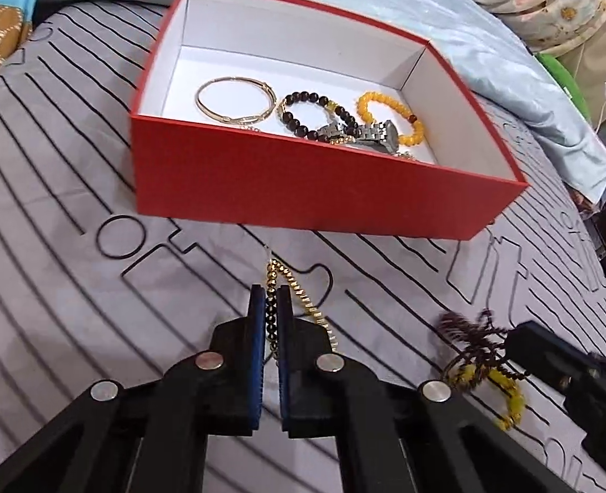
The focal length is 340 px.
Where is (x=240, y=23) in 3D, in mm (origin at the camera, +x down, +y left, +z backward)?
(-183, 49, -235)

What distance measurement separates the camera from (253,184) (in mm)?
150

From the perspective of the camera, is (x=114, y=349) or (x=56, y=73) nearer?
(x=114, y=349)

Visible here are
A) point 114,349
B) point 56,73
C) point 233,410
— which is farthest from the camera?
point 56,73

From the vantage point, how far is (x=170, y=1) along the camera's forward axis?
0.840 feet

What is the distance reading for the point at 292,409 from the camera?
7.0cm

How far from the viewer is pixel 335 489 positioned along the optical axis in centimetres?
13.1

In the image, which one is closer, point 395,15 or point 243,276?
point 243,276

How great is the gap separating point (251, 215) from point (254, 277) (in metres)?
0.032

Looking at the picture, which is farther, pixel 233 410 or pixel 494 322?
pixel 494 322

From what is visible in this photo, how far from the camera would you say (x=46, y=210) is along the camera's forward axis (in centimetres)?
13.9

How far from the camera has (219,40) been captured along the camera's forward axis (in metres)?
0.246

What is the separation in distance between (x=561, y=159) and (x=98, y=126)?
0.673m

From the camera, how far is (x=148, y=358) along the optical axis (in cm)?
13.1

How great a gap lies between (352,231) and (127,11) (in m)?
0.300

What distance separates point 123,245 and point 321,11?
0.780ft

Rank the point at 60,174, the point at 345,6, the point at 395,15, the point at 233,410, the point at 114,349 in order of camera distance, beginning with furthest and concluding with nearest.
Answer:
1. the point at 395,15
2. the point at 345,6
3. the point at 60,174
4. the point at 114,349
5. the point at 233,410

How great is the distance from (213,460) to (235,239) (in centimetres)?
10.9

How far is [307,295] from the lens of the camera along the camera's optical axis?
0.173 m

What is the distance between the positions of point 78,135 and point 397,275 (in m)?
0.211

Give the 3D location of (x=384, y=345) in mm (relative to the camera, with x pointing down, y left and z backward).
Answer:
(53, -44, -175)

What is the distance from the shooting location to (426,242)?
0.220 metres

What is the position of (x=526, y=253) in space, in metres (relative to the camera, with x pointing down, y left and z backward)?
(0.013, -0.202, -0.261)
